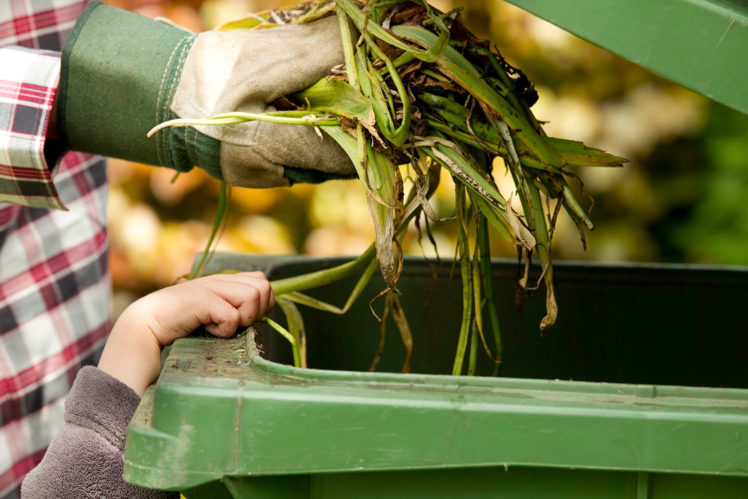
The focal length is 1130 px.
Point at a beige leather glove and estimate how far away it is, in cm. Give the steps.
Location: (253, 91)
Opposite edges: (243, 31), (285, 184)
Span in the image = sqrt((285 - 243)**2 + (184 - 31)**2) = 159 px
Physical span ~ 11.0 cm
Depth = focal length * physical span / span in the image = 1130 * 11.0 / 159 = 78.2 cm
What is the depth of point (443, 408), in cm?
61.2
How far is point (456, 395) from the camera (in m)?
0.62
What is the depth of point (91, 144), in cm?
82.6
